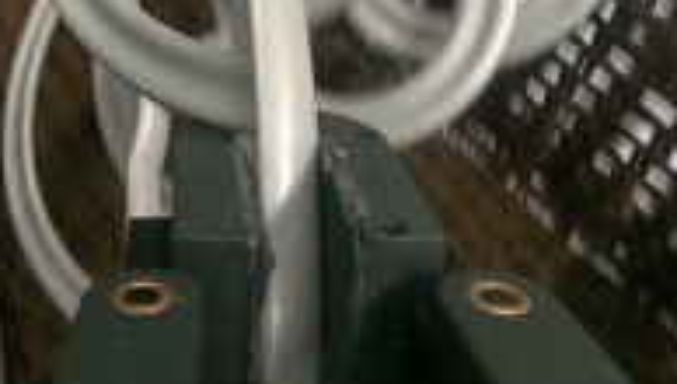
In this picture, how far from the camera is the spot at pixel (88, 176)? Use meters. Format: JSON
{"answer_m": 0.240}

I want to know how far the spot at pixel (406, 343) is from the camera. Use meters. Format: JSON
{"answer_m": 0.081}

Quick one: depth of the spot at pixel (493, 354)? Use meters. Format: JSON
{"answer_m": 0.068}

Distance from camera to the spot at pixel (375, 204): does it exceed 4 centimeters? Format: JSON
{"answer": true}

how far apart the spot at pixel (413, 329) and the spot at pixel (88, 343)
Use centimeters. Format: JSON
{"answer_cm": 3.2}

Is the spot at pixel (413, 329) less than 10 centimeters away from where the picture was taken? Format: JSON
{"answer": true}

